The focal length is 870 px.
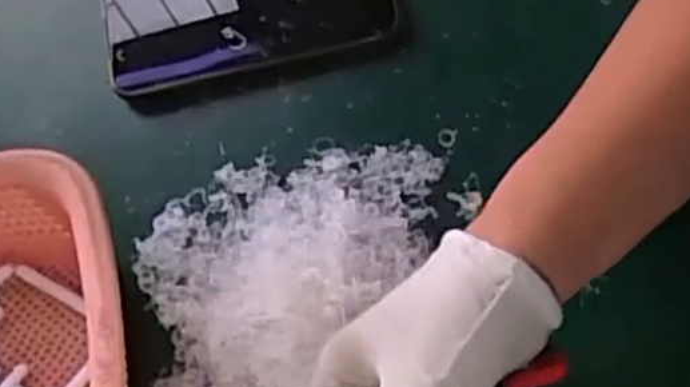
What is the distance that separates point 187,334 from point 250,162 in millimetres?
95

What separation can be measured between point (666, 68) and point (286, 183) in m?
0.203

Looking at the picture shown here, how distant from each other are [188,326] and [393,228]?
10.9cm

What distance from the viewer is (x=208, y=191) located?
47.3cm

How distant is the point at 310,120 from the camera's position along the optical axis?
0.479 metres

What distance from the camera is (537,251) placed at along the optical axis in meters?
0.335

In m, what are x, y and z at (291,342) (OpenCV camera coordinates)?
(-0.024, 0.069, 0.412)

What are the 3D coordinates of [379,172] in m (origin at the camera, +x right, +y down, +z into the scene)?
(0.019, -0.011, 0.454)

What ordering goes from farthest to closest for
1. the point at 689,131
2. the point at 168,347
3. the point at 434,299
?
1. the point at 168,347
2. the point at 689,131
3. the point at 434,299

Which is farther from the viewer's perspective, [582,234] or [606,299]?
[606,299]

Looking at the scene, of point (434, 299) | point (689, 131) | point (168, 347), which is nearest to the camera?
point (434, 299)

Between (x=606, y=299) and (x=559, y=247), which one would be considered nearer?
(x=559, y=247)

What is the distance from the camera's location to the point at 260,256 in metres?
0.440

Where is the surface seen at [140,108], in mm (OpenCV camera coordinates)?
(-109, -46, 497)

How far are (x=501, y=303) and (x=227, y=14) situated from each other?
24.7 centimetres

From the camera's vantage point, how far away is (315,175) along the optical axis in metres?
0.462

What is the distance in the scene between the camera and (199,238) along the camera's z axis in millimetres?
462

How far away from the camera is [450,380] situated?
0.311 meters

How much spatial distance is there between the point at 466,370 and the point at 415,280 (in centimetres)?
4.4

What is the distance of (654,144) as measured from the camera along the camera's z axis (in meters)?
0.369

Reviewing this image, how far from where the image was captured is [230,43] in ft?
1.607

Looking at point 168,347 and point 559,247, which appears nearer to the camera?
point 559,247
